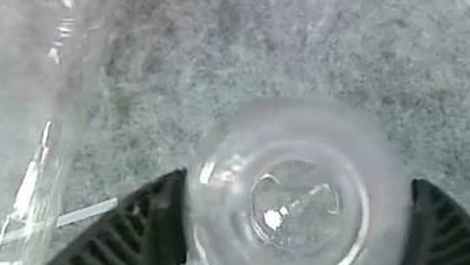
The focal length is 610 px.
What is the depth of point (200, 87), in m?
0.199
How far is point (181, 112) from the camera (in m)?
0.198
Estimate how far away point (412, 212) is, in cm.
12.4
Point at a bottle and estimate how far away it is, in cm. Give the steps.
Location: (298, 204)
Edges: (186, 209), (409, 209)
Size in pixels = 409 - 186 = 223 px
Actual size: about 4.5 cm
Depth = focal length * actual size / size in pixels = 610 * 4.5 / 223 = 12.3 cm
